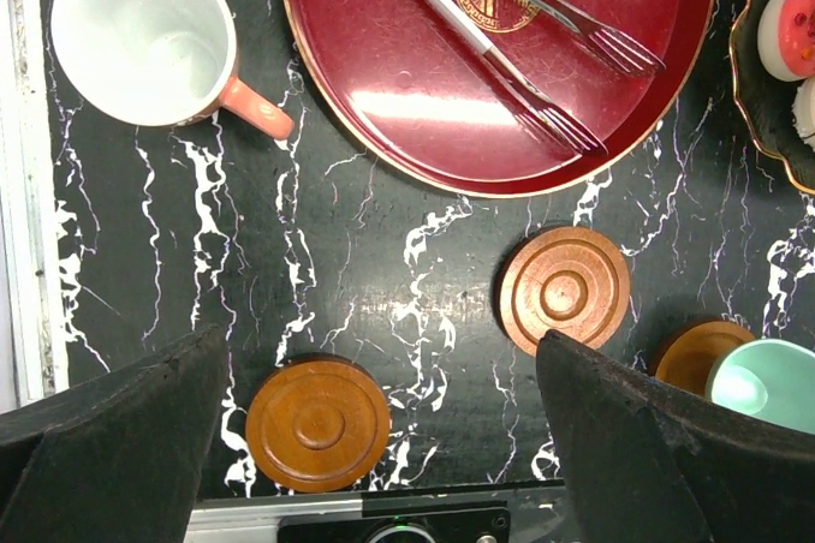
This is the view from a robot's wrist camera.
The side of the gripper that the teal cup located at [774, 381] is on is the right.
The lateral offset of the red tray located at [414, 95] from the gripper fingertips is 0.8 inches to the right.
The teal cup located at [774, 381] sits 15.9 inches from the camera.
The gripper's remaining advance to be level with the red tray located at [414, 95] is 9.7 inches.
